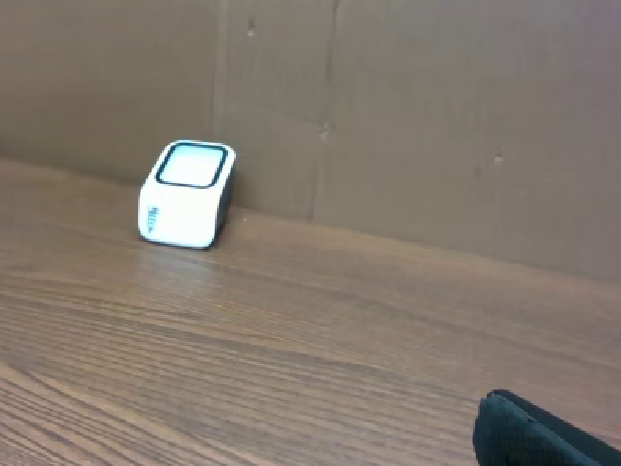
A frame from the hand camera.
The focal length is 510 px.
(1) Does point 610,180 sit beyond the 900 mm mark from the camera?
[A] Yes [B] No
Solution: B
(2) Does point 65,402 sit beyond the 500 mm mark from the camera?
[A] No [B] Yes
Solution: A
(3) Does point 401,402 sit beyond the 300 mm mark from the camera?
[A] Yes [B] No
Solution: A
